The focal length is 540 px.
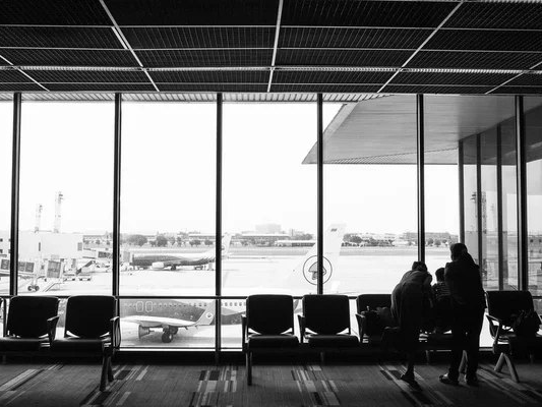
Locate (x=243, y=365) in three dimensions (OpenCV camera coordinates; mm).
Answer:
(-348, 2055, 6796)

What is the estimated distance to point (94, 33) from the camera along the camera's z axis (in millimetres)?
4655

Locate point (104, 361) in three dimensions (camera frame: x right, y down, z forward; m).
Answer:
(-1.77, 1.68, 5.67)

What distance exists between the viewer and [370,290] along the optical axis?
710 cm

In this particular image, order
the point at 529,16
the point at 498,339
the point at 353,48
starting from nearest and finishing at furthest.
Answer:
1. the point at 529,16
2. the point at 353,48
3. the point at 498,339

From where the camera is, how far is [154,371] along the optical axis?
6.40 meters

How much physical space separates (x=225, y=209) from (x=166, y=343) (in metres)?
1.92

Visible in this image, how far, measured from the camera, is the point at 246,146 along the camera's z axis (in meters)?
7.25

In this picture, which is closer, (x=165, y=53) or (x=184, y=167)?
(x=165, y=53)

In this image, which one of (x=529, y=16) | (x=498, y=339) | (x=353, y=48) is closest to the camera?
(x=529, y=16)

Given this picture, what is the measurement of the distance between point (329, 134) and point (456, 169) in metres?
1.87

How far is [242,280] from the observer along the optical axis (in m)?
7.17

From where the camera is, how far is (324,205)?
7286 millimetres

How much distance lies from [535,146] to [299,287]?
387 cm

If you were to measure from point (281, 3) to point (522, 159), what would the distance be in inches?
196

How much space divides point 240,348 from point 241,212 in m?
1.79

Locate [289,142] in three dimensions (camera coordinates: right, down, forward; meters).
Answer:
(0.25, -0.82, 7.30)

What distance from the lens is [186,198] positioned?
7.22 meters

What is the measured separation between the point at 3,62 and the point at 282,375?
4.57 m

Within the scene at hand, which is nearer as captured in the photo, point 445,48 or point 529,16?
point 529,16

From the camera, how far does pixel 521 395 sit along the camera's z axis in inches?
215

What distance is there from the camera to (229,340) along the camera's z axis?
7094mm

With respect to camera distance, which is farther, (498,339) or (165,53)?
(498,339)
